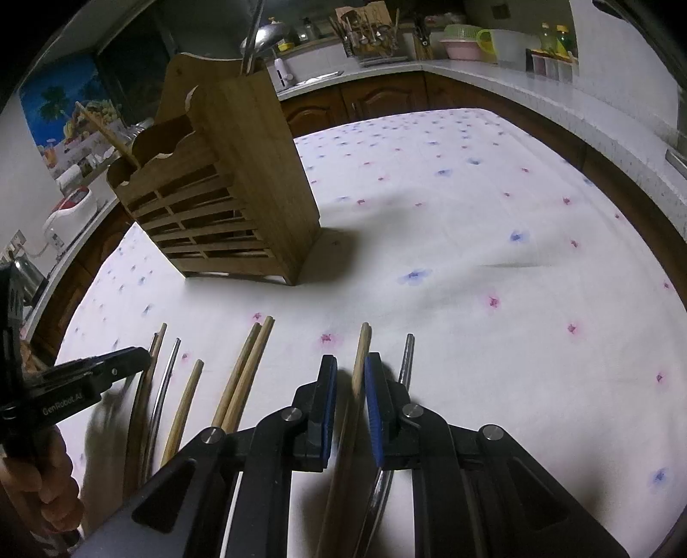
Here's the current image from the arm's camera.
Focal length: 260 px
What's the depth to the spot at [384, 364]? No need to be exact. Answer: Roughly 125 mm.
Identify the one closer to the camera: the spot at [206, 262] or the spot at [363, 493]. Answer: The closer one is the spot at [363, 493].
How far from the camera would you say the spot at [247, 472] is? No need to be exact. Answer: I'd say 51 mm.
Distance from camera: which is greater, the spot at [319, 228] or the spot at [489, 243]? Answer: The spot at [319, 228] is further away.
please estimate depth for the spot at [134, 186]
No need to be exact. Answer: Approximately 133 mm.
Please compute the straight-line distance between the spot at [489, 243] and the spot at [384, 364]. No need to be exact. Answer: Approximately 102 mm.
